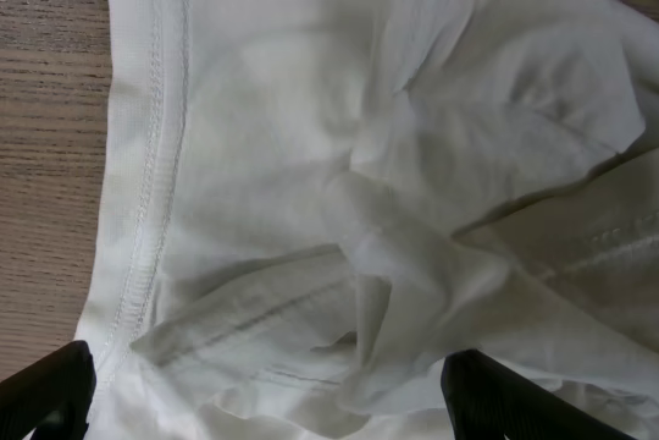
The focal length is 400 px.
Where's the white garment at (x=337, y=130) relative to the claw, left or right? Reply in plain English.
Pretty sure it's right.
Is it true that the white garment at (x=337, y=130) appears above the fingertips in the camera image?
Yes.
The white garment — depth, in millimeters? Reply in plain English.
Approximately 109 mm.
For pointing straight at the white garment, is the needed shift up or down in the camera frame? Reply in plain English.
Up, toward the white garment.
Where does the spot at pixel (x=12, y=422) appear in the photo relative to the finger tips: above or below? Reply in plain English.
In the photo, the spot at pixel (x=12, y=422) is below the finger tips.
